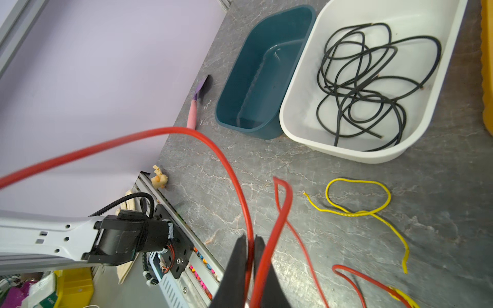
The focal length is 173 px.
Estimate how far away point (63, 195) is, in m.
0.52
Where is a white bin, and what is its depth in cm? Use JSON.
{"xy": [296, 79], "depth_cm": 27.1}
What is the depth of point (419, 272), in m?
0.17
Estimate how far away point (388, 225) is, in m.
0.20
